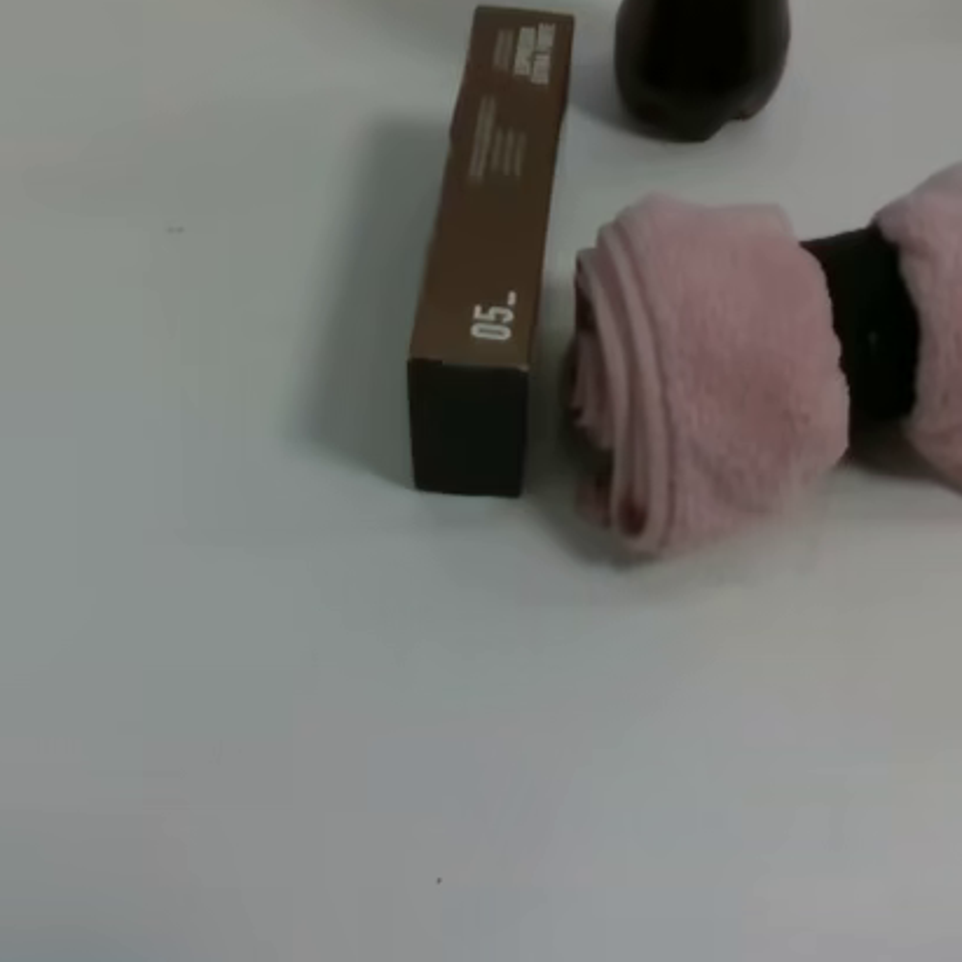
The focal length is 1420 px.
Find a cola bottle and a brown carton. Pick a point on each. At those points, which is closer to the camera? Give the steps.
Cola bottle: at (705, 15), depth: about 46.8 cm
Brown carton: at (481, 289), depth: about 38.9 cm
Depths: 38.9 < 46.8
Closer to the camera: brown carton
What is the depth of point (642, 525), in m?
0.395
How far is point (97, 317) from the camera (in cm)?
46.8
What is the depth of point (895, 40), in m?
0.544
